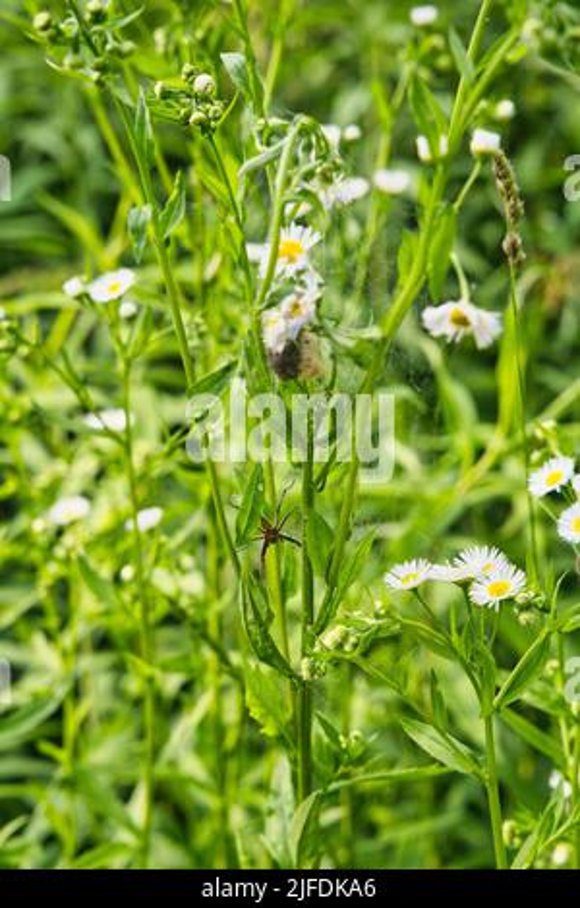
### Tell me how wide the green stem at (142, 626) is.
2 millimeters

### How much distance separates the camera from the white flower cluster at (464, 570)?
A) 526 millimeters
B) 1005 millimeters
A

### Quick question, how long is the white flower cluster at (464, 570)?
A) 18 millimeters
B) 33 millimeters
B

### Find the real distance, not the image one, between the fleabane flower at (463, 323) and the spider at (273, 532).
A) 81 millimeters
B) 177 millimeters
A

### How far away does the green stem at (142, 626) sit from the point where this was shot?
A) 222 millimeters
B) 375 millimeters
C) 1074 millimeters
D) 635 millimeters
D

